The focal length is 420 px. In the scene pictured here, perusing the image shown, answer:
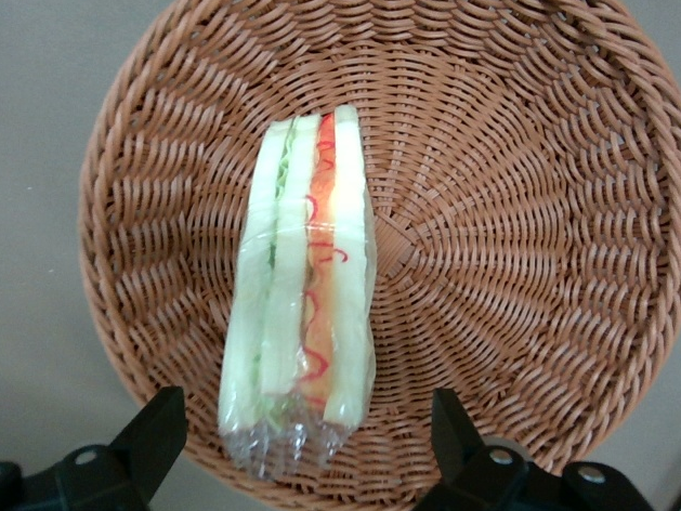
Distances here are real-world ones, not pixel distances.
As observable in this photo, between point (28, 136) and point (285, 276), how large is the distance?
0.654 feet

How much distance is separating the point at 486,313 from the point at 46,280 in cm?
26.8

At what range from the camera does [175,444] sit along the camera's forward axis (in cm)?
14.0

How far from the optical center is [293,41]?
0.215m

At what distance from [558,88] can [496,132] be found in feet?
0.114

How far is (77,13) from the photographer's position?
0.232 meters

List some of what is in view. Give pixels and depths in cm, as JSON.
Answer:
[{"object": "sandwich", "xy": [302, 309], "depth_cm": 14.8}, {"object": "reddish-brown wicker basket", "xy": [513, 211], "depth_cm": 23.3}]

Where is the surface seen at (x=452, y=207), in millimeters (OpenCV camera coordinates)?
(63, -27, 236)

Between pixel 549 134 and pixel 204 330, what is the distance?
227 mm

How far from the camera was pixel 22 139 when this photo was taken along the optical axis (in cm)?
24.4

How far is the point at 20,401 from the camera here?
0.271 meters

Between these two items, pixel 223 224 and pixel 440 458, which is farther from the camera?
pixel 223 224

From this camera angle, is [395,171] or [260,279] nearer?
[260,279]

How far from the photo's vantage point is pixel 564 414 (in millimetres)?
219

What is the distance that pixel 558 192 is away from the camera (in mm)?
235

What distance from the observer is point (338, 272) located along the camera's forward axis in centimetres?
15.5

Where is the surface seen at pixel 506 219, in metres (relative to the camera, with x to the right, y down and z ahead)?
(0.092, -0.020, 0.233)

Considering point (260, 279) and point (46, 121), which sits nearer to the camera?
point (260, 279)
